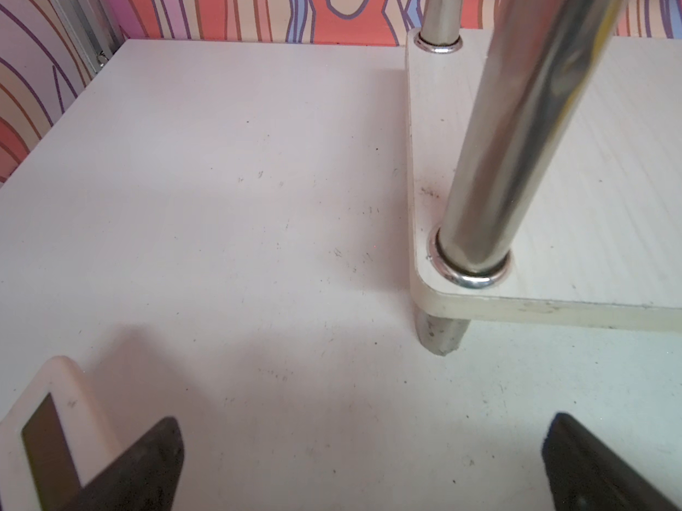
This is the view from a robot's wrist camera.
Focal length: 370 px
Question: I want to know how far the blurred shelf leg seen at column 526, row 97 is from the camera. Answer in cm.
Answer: roughly 8 cm

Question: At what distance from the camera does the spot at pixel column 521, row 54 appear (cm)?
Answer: roughly 7 cm

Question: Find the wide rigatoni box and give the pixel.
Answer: not found

